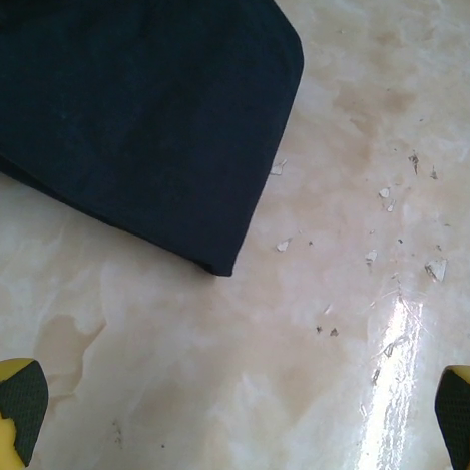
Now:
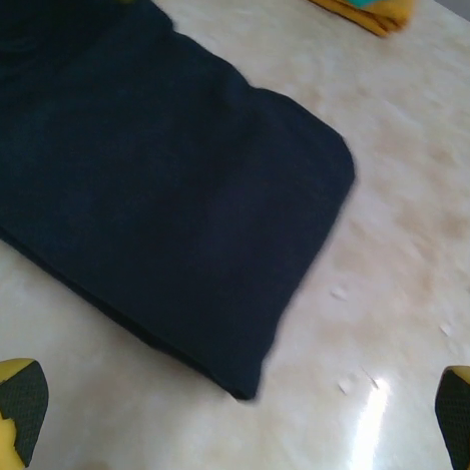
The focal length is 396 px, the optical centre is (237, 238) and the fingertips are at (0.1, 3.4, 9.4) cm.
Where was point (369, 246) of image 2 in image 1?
[305, 126]
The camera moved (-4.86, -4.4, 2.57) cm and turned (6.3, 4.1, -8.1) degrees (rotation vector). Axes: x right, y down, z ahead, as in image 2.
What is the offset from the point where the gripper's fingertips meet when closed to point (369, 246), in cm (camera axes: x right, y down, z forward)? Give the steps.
Same point in image 1: (305, 126)
Lens distortion: small
Corrected for the turn = (305, 126) rotated by (-6.3, -4.1, 8.1) degrees = (287, 181)
Disparity in x = 287 − 369 = -82 px
Pixels from centre = 287 − 237 = 50 px
Depth = (focal length × move right − pixels from centre × move ahead) / disparity = (396 × (-4.86) − 50 × 2.57) / (-82) = (-1924.56 − 128.5) / (-82) = -2053.06 / (-82) = 25.0 cm
Right of the camera = (x − centre x) × depth / focal length = (369 − 237) × 25.0 / 396 = 8.3 cm
Down from the camera = (y − centre y) × depth / focal length = (246 − 238) × 25.0 / 396 = 0.5 cm
Offset = (right, down, depth) − fingertips = (8.3, 0.5, 25.0) − (0.1, 3.4, 9.4) = (8.2, -2.9, 15.6) cm
If I closed now, would that point be between the fingertips? no
